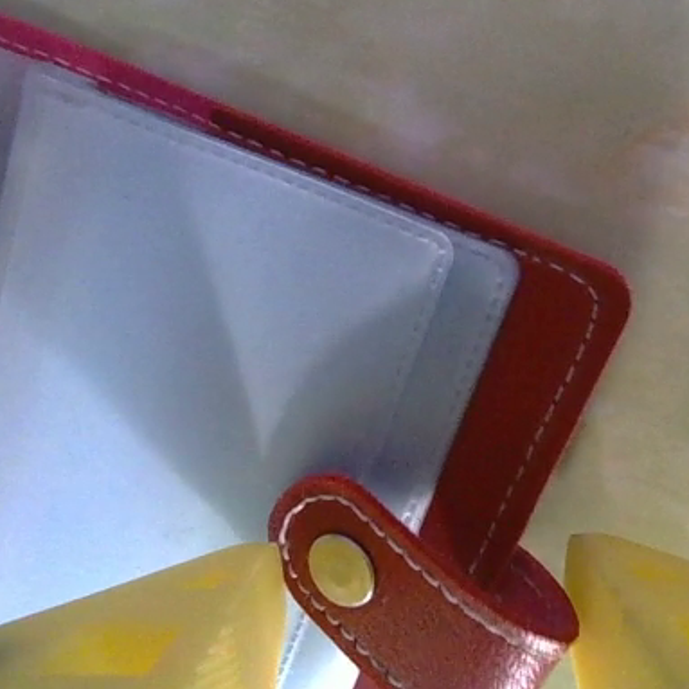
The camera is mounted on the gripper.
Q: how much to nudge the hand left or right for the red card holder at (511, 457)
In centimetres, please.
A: right by 1.1 centimetres
